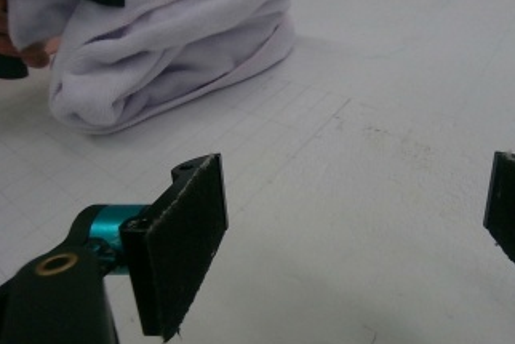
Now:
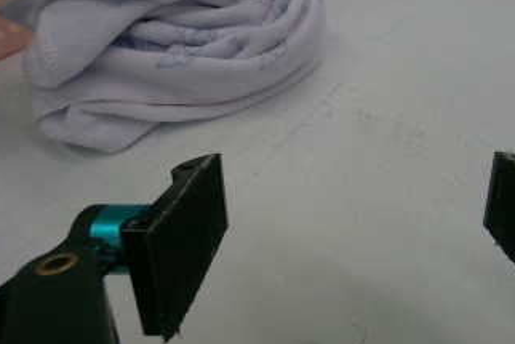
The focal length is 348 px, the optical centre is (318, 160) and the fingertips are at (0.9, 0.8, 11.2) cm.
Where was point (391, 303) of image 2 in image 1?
[399, 306]
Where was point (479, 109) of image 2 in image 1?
[482, 126]
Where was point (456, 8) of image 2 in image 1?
[460, 31]
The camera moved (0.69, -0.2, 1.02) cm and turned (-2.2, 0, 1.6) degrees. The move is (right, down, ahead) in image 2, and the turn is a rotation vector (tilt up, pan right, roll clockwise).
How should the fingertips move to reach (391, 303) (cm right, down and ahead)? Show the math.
In image 1: (399, 306)
Lens distortion: small
Without the rotation = (399, 306) rotated by (2.2, 0, -1.6) degrees = (402, 288)
Shift in y = 288 - 303 = -15 px
Pixels from centre = 288 - 160 = 128 px
Depth = (focal length * move down - pixels from centre * move ahead) / shift = (348 * (-0.2) - 128 * 1.02) / (-15) = (-69.6 - 130.56) / (-15) = -200.16 / (-15) = 13.3 cm
Right of the camera = (x - centre x) * depth / focal length = (391 - 318) * 13.3 / 348 = 2.8 cm
Down from the camera = (y - centre y) * depth / focal length = (303 - 160) * 13.3 / 348 = 5.5 cm
Offset = (right, down, depth) - fingertips = (2.8, 5.5, 13.3) - (0.9, 0.8, 11.2) = (1.9, 4.7, 2.1) cm
Between the fingers? no
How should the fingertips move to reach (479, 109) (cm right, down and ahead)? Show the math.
In image 1: (482, 126)
Lens distortion: small
Without the rotation = (482, 126) rotated by (2.2, 0, -1.6) degrees = (482, 108)
Shift in x = 482 - 479 = 3 px, too small to triangulate
Estimated depth: about 21.0 cm
Right of the camera = (x - centre x) * depth / focal length = (479 - 318) * 21.0 / 348 = 9.7 cm
Down from the camera = (y - centre y) * depth / focal length = (109 - 160) * 21.0 / 348 = -3.1 cm
Offset = (right, down, depth) - fingertips = (9.7, -3.1, 21.0) - (0.9, 0.8, 11.2) = (8.8, -3.9, 9.8) cm
Between the fingers? no
